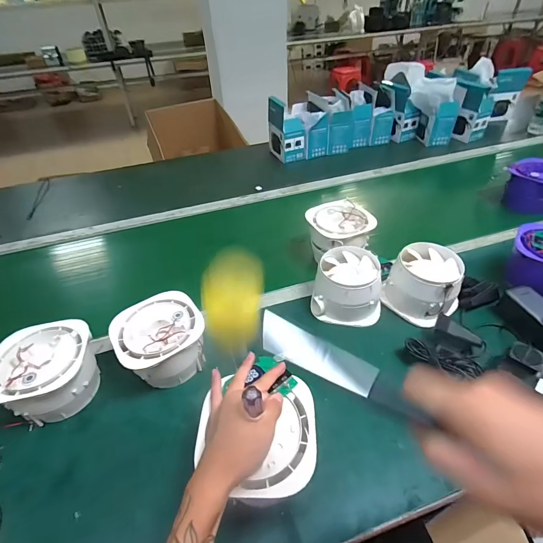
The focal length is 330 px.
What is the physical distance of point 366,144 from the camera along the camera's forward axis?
1.22m

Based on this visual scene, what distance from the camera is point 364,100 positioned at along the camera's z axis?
1.14 metres

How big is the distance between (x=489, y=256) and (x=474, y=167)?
700 millimetres

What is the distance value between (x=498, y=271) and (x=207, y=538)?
0.81 m

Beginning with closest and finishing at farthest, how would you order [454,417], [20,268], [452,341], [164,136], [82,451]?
[454,417]
[82,451]
[452,341]
[20,268]
[164,136]

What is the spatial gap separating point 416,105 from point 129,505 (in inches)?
52.64

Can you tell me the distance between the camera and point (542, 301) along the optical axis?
1.886ft

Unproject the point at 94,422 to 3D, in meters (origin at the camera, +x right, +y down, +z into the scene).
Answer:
(-0.275, 0.235, 0.508)

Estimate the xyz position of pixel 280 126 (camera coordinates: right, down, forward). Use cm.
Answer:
(2.9, -48.8, 109.4)

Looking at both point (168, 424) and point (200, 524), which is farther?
point (168, 424)

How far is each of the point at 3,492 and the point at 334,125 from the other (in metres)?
1.21

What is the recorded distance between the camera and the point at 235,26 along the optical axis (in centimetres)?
190.1

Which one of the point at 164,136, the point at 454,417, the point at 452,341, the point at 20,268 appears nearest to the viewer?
the point at 454,417

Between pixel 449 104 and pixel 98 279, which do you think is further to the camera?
pixel 98 279

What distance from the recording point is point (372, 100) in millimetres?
1146

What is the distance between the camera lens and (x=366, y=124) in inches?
45.79

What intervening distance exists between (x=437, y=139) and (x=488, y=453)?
126.3cm

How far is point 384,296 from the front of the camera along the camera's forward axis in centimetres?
66.4

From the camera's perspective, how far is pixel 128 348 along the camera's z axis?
0.51m

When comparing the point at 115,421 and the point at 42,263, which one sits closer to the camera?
the point at 115,421

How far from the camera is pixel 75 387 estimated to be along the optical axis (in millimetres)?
496

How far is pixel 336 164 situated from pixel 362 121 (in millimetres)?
167

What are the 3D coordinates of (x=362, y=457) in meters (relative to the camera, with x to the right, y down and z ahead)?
(0.128, 0.262, 0.459)
